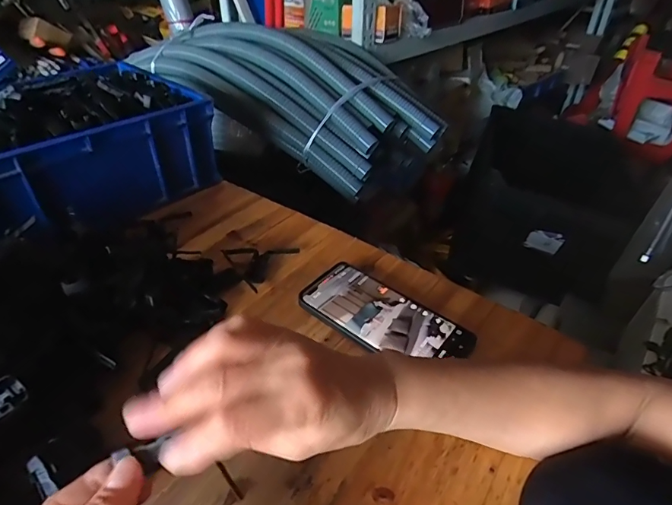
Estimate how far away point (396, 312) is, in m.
0.407
